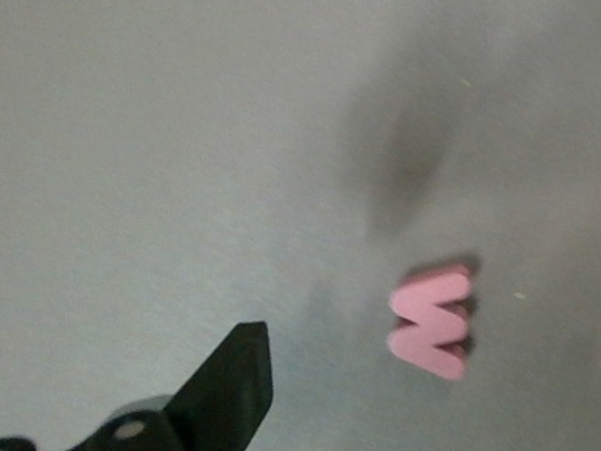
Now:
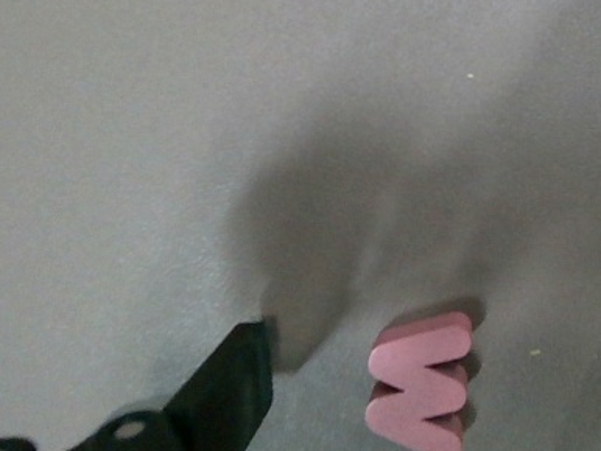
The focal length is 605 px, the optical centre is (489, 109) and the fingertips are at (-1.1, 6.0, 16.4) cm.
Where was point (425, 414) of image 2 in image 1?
[435, 342]
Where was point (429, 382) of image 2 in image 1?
[438, 318]
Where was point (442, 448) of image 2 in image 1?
[449, 369]
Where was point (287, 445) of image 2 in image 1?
[328, 367]
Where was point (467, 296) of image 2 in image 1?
[468, 251]
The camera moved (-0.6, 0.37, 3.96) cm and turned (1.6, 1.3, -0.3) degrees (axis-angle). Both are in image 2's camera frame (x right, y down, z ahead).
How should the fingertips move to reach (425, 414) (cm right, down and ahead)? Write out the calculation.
Same point in image 1: (435, 342)
Lens distortion: small
Without the rotation = (435, 342) rotated by (-1.6, -1.3, 0.3) degrees = (419, 362)
Disparity in y = 362 - 414 = -52 px
Pixels from centre = 362 - 109 = 253 px
Depth = (focal length * move down - pixels from centre * move ahead) / disparity = (605 * 0.37 - 253 * 3.96) / (-52) = (223.85 - 1001.88) / (-52) = -778.03 / (-52) = 15.0 cm
Right of the camera = (x - centre x) * depth / focal length = (425 - 489) * 15.0 / 605 = -1.6 cm
Down from the camera = (y - centre y) * depth / focal length = (414 - 109) * 15.0 / 605 = 7.6 cm
From the fingertips = (right, down, depth) - fingertips = (-1.6, 7.6, 15.0) - (-1.1, 6.0, 16.4) = (-0.5, 1.6, -1.4) cm
Is that point where the fingertips would close? maybe
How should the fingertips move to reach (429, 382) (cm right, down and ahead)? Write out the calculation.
Same point in image 1: (438, 318)
Lens distortion: small
Without the rotation = (438, 318) rotated by (-1.6, -1.3, 0.3) degrees = (422, 337)
Disparity in y = 337 - 382 = -45 px
Pixels from centre = 337 - 109 = 228 px
Depth = (focal length * move down - pixels from centre * move ahead) / disparity = (605 * 0.37 - 228 * 3.96) / (-45) = (223.85 - 902.88) / (-45) = -679.03 / (-45) = 15.1 cm
Right of the camera = (x - centre x) * depth / focal length = (429 - 489) * 15.1 / 605 = -1.5 cm
Down from the camera = (y - centre y) * depth / focal length = (382 - 109) * 15.1 / 605 = 6.8 cm
From the fingertips = (right, down, depth) - fingertips = (-1.5, 6.8, 15.1) - (-1.1, 6.0, 16.4) = (-0.4, 0.8, -1.3) cm
Is that point where the fingertips would close? yes
